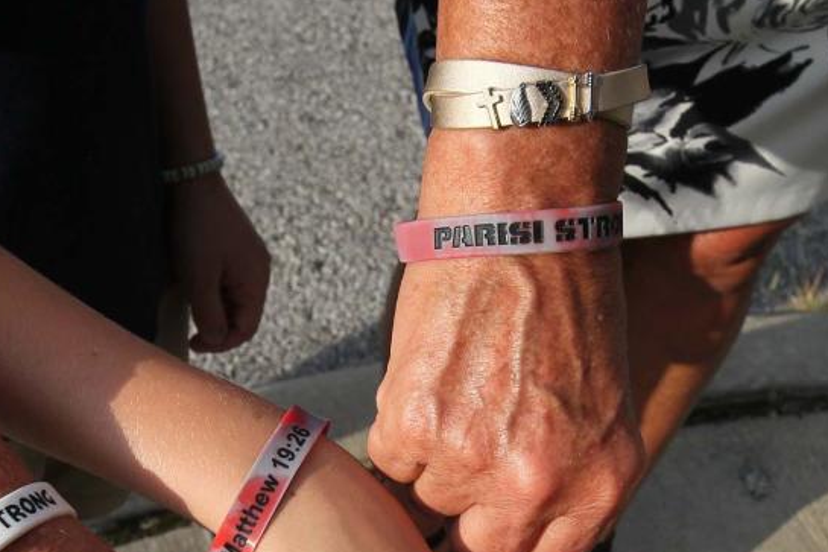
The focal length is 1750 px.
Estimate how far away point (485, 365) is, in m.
0.57
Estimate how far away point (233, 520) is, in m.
0.56
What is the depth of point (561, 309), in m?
0.58
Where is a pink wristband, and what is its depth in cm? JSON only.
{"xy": [509, 233], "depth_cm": 56.6}
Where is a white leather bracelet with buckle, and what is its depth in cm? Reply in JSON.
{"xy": [527, 96], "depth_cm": 55.9}
